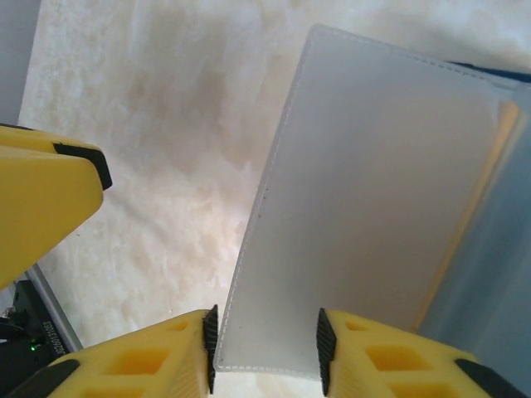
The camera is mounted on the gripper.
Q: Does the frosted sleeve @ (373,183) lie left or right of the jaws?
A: Hmm, right.
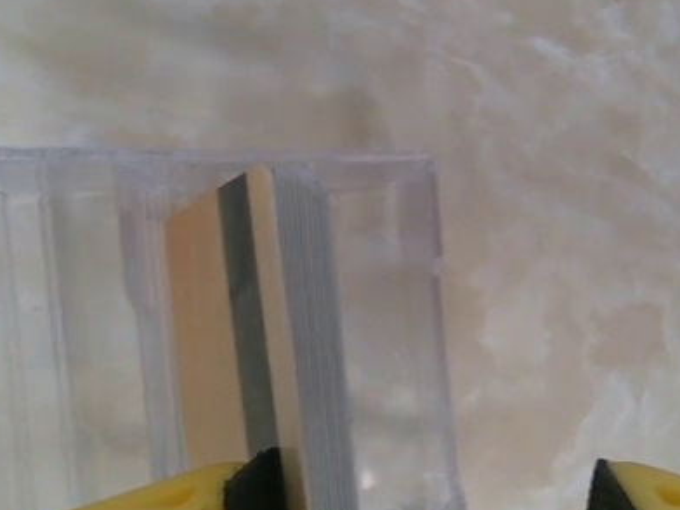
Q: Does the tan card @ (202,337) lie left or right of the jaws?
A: Hmm, left.
